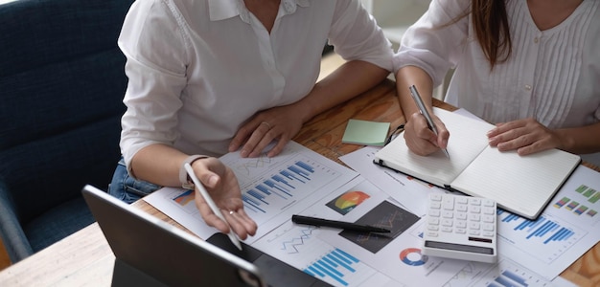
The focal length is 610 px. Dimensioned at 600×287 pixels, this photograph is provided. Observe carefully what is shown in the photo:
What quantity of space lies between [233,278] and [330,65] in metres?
2.38

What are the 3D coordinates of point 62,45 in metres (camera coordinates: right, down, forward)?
(-0.56, -0.23, 1.45)

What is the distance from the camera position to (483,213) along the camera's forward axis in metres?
0.99

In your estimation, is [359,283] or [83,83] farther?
[83,83]

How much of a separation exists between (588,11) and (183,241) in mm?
1056

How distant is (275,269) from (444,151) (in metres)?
0.43

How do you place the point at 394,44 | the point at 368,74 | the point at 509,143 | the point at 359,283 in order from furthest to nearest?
1. the point at 394,44
2. the point at 368,74
3. the point at 509,143
4. the point at 359,283

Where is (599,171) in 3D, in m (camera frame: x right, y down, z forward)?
(0.55, 0.05, 1.12)

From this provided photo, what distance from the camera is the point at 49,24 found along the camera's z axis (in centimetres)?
142

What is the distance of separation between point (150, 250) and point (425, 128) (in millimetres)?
591

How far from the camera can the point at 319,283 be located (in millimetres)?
892

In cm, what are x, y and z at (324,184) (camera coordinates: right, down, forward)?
(4, 7, 110)

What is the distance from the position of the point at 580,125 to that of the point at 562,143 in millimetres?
268

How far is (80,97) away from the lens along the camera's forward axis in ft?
4.94

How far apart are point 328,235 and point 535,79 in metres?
0.74

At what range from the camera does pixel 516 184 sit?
42.1 inches

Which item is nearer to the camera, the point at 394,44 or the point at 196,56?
the point at 196,56

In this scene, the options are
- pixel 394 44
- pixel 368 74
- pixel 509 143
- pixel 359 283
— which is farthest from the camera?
pixel 394 44

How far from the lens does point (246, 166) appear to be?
1157 mm

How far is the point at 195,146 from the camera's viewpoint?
4.32ft

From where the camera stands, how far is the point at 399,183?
110cm

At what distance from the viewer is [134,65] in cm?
113
